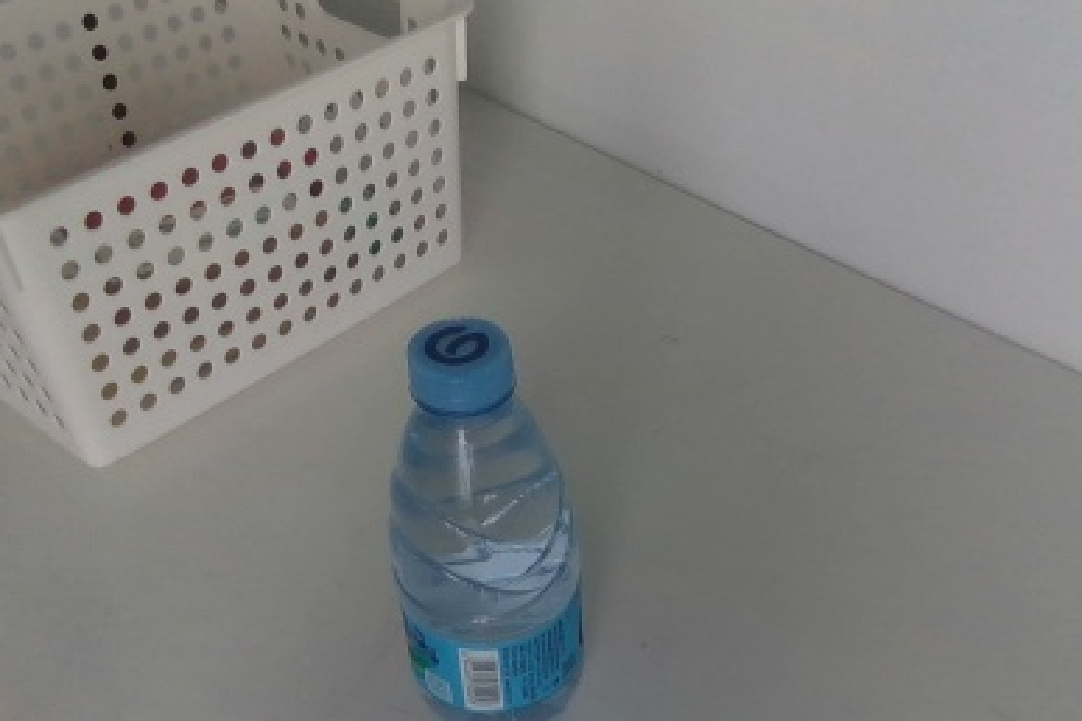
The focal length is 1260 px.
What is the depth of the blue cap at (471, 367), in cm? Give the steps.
Actual size ≈ 3.1 cm
Edge pixels: (409, 367), (513, 367)
Size in the image = 513 − 409 = 104 px
Depth = focal length × actual size ÷ size in the image = 1260 × 3.1 ÷ 104 = 37.6 cm
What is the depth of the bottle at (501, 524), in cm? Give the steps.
Actual size ≈ 6.0 cm
Edge pixels: (392, 540), (572, 515)
Size in the image = √((572 − 392)² + (540 − 515)²) = 182 px
Depth = focal length × actual size ÷ size in the image = 1260 × 6.0 ÷ 182 = 41.5 cm
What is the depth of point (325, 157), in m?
0.579
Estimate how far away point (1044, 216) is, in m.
0.594
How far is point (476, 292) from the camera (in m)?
0.692
